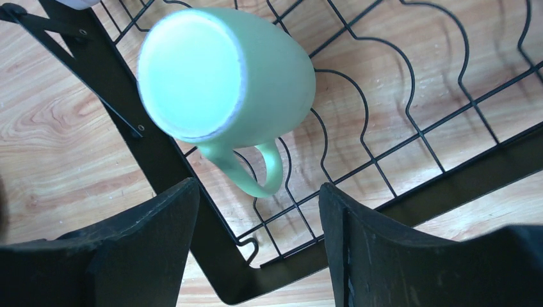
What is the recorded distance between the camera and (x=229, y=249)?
0.779 feet

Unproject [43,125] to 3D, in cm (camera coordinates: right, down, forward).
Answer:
(-28.5, -3.3, 34.4)

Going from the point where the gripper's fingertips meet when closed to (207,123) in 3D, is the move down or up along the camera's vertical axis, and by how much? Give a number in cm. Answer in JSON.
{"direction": "up", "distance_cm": 3.0}

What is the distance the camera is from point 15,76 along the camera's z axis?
346 mm

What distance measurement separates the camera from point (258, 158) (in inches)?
10.00

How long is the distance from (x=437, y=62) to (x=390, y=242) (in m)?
0.186

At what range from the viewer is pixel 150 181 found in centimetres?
21.6

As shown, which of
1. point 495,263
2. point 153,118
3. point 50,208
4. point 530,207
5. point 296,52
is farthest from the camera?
point 50,208

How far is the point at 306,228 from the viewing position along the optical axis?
251 mm

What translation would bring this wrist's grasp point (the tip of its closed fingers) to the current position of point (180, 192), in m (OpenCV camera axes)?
(-0.033, 0.000, -0.028)

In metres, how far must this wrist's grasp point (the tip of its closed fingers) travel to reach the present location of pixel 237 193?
0.124

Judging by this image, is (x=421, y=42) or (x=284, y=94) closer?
(x=284, y=94)

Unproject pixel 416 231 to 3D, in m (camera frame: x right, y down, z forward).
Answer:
(0.044, 0.023, 0.080)

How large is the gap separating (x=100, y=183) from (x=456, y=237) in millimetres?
369

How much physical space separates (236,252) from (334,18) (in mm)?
212

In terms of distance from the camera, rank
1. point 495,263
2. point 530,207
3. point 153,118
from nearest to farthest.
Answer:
1. point 495,263
2. point 153,118
3. point 530,207

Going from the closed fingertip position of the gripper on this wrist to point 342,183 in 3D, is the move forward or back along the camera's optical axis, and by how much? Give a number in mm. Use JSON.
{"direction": "forward", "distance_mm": 84}

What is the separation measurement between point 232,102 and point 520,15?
0.666 ft

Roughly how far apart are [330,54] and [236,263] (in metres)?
0.191

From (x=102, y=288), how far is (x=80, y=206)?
0.347 m

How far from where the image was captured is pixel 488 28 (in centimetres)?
18.5

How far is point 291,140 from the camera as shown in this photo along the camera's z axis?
0.794ft

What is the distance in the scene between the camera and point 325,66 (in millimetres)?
223

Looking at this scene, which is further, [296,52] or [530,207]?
[530,207]

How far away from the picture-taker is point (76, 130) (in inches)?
12.85

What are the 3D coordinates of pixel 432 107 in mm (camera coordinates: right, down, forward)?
(122, -33, 203)

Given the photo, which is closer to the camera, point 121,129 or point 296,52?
point 296,52
